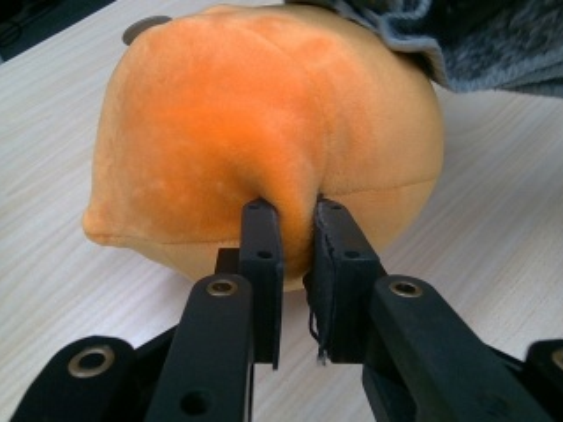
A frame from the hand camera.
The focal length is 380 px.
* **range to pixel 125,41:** 33 cm.
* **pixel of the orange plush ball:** 238,113
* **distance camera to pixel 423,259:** 19 cm.
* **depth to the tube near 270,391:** Not visible.
